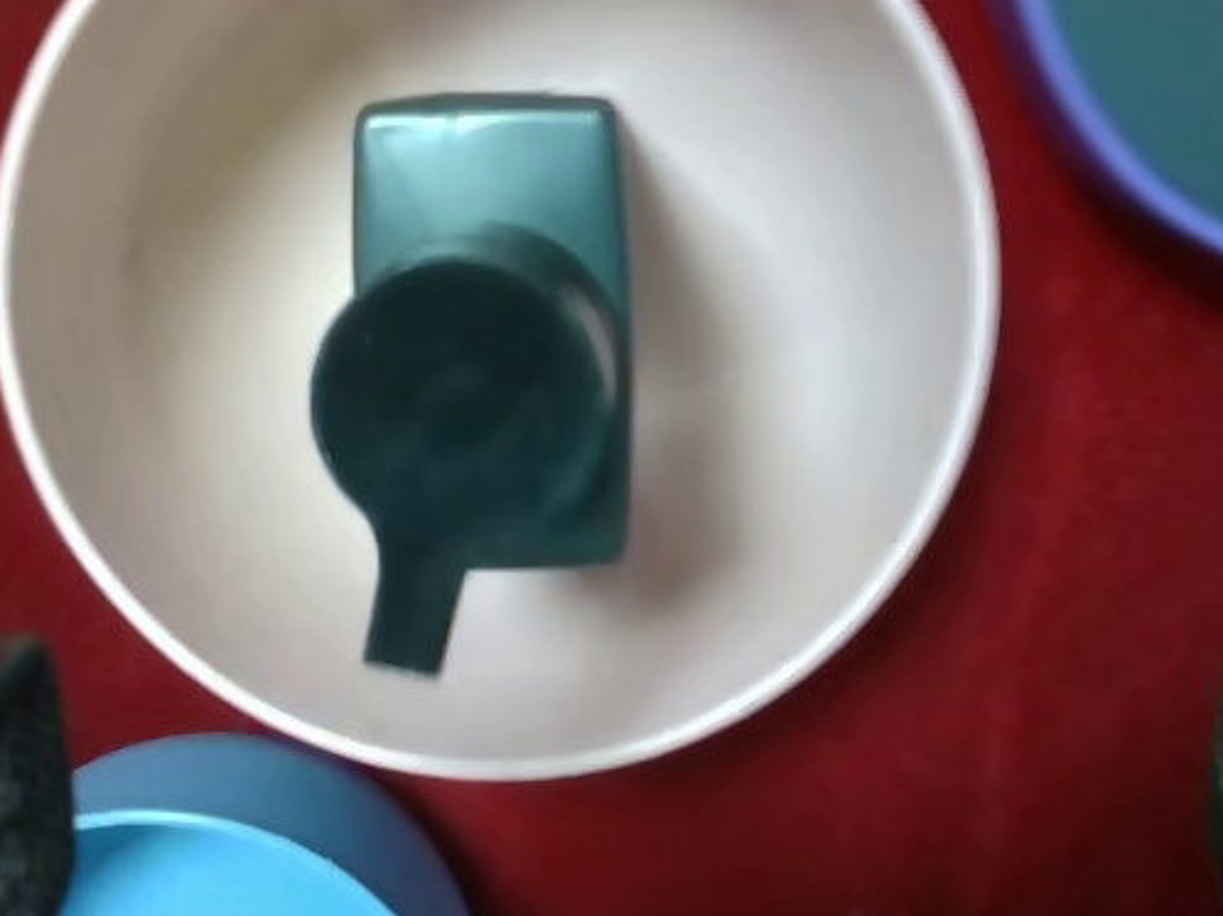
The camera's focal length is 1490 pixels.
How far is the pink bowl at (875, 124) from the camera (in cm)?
22.2
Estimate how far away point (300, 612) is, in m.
0.256
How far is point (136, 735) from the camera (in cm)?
31.1
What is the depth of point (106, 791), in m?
0.263
